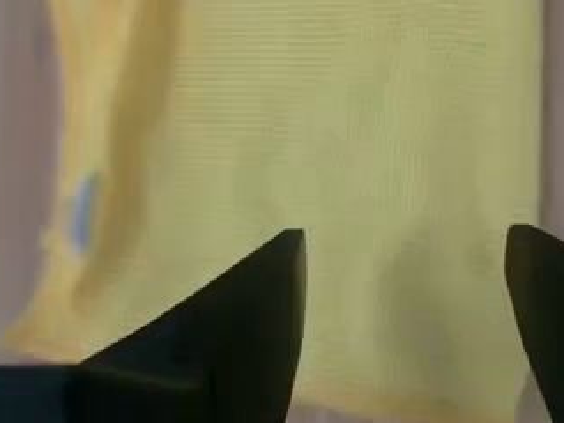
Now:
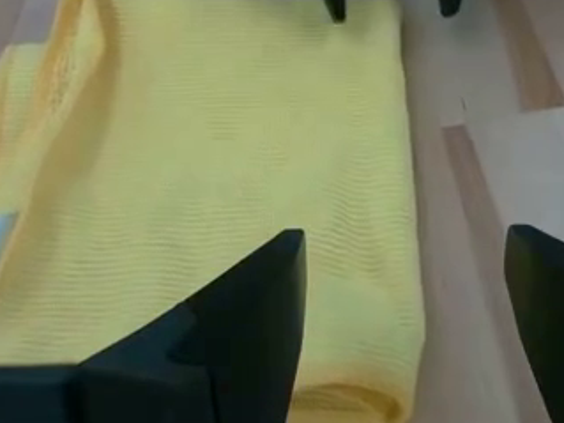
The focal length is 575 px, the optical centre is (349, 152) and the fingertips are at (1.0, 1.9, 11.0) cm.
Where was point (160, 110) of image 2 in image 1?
[229, 21]
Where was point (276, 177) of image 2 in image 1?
[365, 94]
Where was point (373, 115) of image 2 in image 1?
[489, 7]
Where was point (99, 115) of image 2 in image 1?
[164, 29]
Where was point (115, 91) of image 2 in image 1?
out of view
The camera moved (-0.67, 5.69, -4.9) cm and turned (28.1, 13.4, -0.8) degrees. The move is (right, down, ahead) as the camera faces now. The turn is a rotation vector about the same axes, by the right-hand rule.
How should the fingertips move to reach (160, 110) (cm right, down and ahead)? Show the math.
Match in image 1: (229, 21)
Lens distortion: small
With the camera's turn undone = (229, 21) rotated by (-28.1, -13.4, 0.8) degrees = (74, 308)
Disparity in y = 308 - 110 = 198 px
Pixels from centre = 308 - 152 = 156 px
Depth = (focal length * move down - pixels from centre * move ahead) / disparity = (575 * 5.69 - 156 * (-4.9)) / 198 = (3271.75 - (-764.4)) / 198 = 4036.15 / 198 = 20.4 cm
Right of the camera = (x - centre x) * depth / focal length = (160 - 349) * 20.4 / 575 = -6.7 cm
Down from the camera = (y - centre y) * depth / focal length = (110 - 152) * 20.4 / 575 = -1.5 cm
From the fingertips = (right, down, depth) - fingertips = (-6.7, -1.5, 20.4) - (1.0, 1.9, 11.0) = (-7.7, -3.4, 9.4) cm
Is that point where the fingertips would close? no
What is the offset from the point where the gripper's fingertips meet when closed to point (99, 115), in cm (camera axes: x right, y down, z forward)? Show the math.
Match in image 1: (164, 29)
Lens distortion: small
With the camera's turn undone = (164, 29) rotated by (-28.1, -13.4, 0.8) degrees = (-7, 317)
Disparity in y = 317 - 115 = 202 px
Pixels from centre = 317 - 152 = 165 px
Depth = (focal length * move down - pixels from centre * move ahead) / disparity = (575 * 5.69 - 165 * (-4.9)) / 202 = (3271.75 - (-808.5)) / 202 = 4080.25 / 202 = 20.2 cm
Right of the camera = (x - centre x) * depth / focal length = (99 - 349) * 20.2 / 575 = -8.8 cm
Down from the camera = (y - centre y) * depth / focal length = (115 - 152) * 20.2 / 575 = -1.3 cm
From the fingertips = (right, down, depth) - fingertips = (-8.8, -1.3, 20.2) - (1.0, 1.9, 11.0) = (-9.8, -3.2, 9.2) cm
Is that point where the fingertips would close? no
